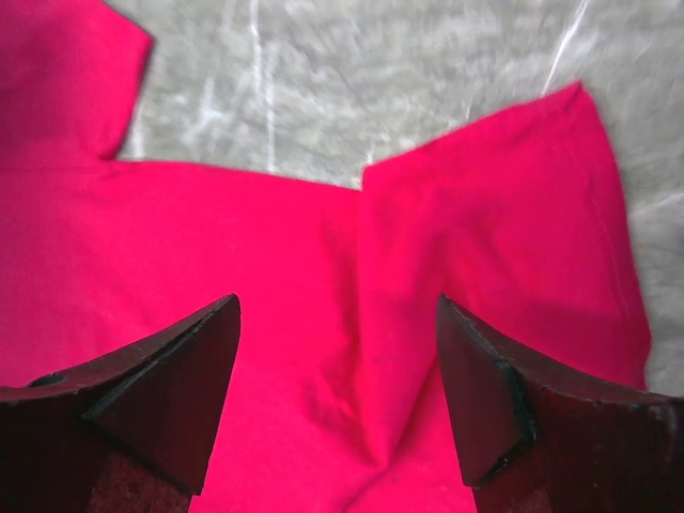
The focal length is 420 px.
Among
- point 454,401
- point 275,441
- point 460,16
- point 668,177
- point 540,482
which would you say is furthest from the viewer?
point 275,441

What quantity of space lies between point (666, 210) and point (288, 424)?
23.7 cm

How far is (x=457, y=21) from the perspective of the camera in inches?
8.75

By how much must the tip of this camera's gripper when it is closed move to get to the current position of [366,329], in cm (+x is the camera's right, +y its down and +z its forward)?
(1.4, 2.2, 7.9)

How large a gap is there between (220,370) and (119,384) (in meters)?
0.055

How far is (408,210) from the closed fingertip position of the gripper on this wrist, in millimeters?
93

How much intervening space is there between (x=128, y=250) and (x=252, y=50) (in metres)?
0.164

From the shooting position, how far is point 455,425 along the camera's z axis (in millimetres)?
119

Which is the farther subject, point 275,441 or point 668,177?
point 275,441

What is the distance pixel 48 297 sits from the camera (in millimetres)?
330

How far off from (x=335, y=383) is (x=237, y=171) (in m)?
0.146

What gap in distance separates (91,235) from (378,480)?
26.5cm

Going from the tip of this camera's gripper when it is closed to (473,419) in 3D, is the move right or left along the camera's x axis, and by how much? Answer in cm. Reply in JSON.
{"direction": "right", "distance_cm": 3.5}

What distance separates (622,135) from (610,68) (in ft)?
0.107

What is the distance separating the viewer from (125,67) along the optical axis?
0.296m

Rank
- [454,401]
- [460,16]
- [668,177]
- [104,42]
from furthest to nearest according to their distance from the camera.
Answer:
[104,42] > [460,16] > [668,177] > [454,401]

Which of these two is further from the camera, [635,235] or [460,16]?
[460,16]

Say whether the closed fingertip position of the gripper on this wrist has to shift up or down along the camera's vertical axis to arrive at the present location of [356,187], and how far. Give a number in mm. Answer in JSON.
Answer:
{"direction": "up", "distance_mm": 57}

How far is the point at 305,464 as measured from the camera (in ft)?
0.849

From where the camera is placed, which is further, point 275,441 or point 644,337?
point 275,441

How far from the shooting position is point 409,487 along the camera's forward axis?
0.241 meters

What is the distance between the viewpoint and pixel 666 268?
19.6 cm

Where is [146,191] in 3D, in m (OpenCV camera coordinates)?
(-0.143, -0.044, 0.293)

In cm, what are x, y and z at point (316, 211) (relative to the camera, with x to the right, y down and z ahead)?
(-2.0, -2.6, 25.2)

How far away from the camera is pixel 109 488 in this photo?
7.3 cm

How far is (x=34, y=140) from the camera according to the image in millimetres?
330

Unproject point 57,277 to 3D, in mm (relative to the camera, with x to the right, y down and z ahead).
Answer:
(-229, 18, 325)
